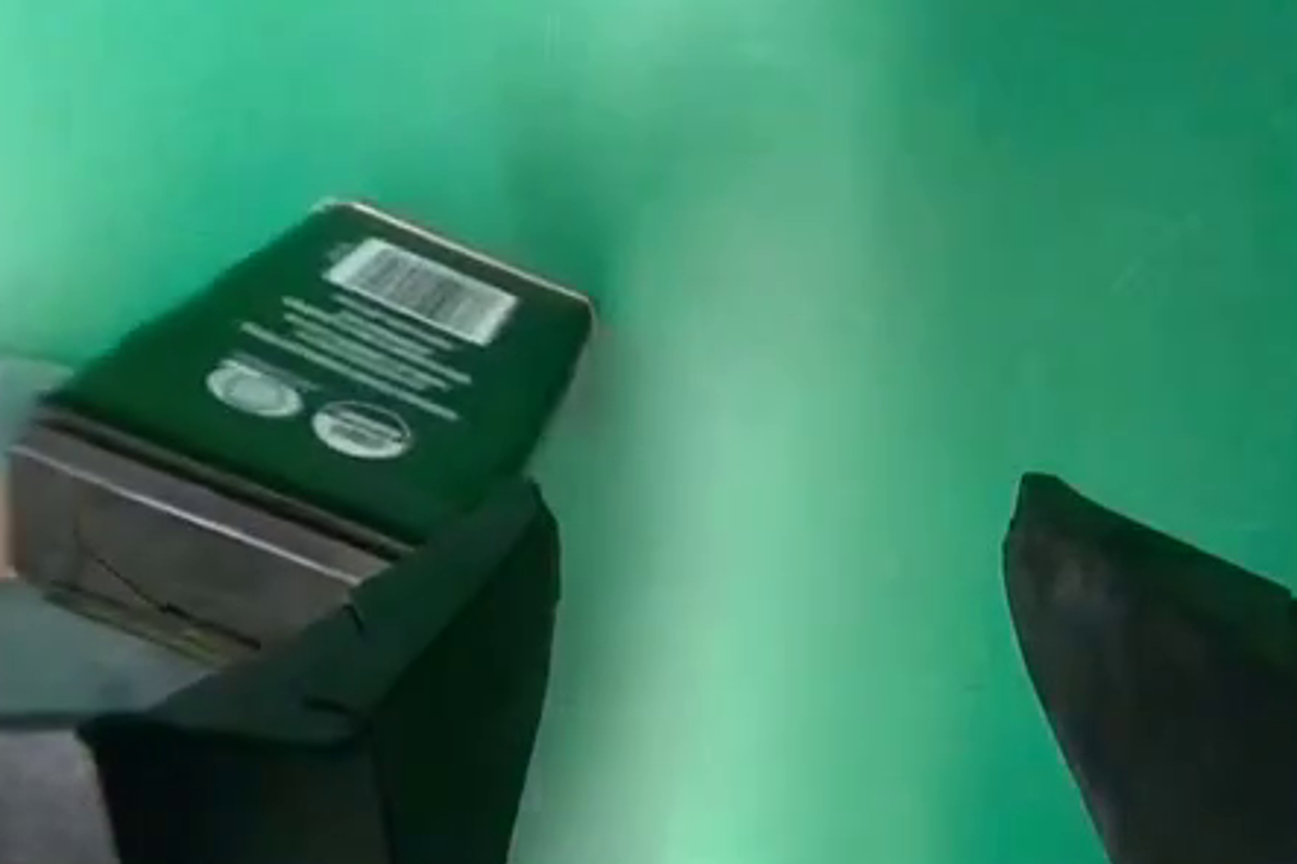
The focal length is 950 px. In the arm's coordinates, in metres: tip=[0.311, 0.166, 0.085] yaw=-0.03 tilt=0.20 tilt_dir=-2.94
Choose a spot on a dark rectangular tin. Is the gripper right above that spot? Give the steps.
Dark rectangular tin: pixel (332, 399)
Where the gripper would land: (824, 307)
Error right in the image ≈ -0.064 m
Error up in the image ≈ 0.004 m
Image right, in the arm's axes = (cos(yaw), sin(yaw)) = (cos(-0.03), sin(-0.03)) = (1.000, -0.030)
Image up, in the arm's axes = (-sin(yaw), cos(yaw)) = (0.030, 1.000)
Move = error right × image right + error up × image up = -0.064 × (1.000, -0.030) + 0.004 × (0.030, 1.000) = (-0.064, 0.006) m
New position = tip + move = (0.311, 0.166) + (-0.064, 0.006) = (0.247, 0.172) m
Distance to move = √((-0.064)² + 0.006²) = 0.064 m
Lined up (within 0.02 m)? 0.064 ≥ 0.02, so no
